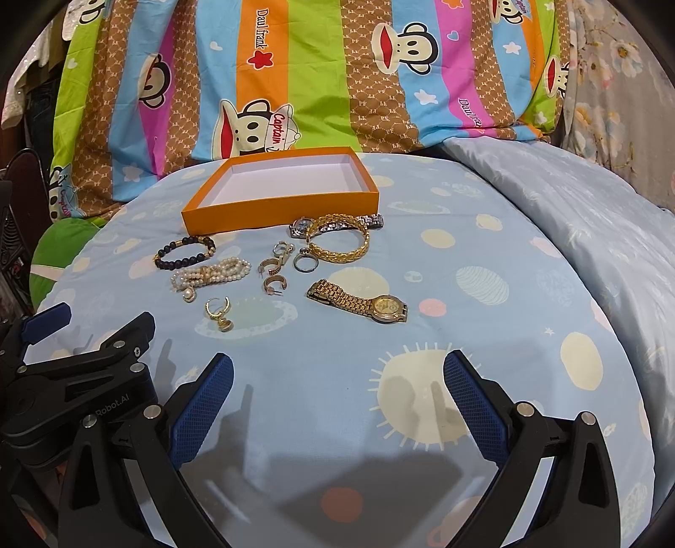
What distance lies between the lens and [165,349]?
15.1 cm

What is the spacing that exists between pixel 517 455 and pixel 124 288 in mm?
304

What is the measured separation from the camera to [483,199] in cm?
32.1

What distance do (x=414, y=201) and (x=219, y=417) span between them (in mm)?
299

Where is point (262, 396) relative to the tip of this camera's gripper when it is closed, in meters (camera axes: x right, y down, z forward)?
(-0.044, 0.026, 0.002)

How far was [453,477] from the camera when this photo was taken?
95mm

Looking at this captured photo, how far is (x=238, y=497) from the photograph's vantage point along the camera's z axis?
8.8cm

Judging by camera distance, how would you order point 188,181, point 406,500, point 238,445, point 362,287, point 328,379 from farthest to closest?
point 188,181 > point 362,287 > point 328,379 > point 238,445 > point 406,500

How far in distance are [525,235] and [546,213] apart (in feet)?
0.186

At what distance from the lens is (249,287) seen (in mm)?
195

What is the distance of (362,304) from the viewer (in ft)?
0.586

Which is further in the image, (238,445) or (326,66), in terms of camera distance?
(326,66)

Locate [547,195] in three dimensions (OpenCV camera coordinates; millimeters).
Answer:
(310, -131, 281)

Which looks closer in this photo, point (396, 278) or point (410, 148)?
point (396, 278)

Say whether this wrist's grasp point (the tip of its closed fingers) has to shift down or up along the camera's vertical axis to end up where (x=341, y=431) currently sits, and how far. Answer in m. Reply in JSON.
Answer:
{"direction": "down", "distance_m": 0.038}

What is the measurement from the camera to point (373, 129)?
512mm

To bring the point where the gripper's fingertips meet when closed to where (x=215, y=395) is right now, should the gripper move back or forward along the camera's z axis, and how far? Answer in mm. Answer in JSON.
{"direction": "back", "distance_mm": 40}

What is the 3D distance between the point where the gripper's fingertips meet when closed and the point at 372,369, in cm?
2.7

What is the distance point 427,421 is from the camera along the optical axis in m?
0.120

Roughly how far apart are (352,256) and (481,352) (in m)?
0.124

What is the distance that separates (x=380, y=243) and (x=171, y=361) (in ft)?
0.643

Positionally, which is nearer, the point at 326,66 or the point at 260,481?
the point at 260,481

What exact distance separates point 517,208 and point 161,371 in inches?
17.70

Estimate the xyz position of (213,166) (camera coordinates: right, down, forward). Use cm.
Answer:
(-25.4, -23.8, 44.9)

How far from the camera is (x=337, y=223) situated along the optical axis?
25.0 cm

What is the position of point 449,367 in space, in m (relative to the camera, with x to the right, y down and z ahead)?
(0.049, 0.037, 0.105)

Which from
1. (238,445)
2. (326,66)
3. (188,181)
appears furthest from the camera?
(326,66)
